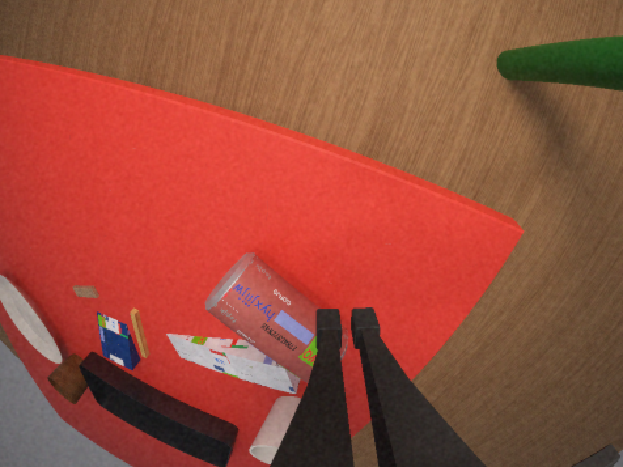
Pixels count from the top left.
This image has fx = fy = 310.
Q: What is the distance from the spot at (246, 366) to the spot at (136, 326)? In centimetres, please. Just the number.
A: 17.5
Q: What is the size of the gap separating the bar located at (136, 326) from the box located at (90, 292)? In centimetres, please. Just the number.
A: 7.0
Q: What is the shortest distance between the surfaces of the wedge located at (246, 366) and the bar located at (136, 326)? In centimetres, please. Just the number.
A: 4.2
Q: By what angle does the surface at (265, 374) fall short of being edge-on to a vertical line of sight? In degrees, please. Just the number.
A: 78
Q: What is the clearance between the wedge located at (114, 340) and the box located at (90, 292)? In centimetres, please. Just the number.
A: 3.2
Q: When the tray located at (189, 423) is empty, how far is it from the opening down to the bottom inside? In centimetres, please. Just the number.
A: 4.0
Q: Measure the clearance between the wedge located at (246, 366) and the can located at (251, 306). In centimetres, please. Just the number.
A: 1.1
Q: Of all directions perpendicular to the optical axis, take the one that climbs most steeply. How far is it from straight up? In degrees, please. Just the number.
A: 60
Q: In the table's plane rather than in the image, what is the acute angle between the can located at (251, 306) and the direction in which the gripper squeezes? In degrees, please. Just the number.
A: 42
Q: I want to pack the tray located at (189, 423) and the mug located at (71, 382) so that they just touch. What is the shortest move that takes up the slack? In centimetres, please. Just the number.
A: 1.1
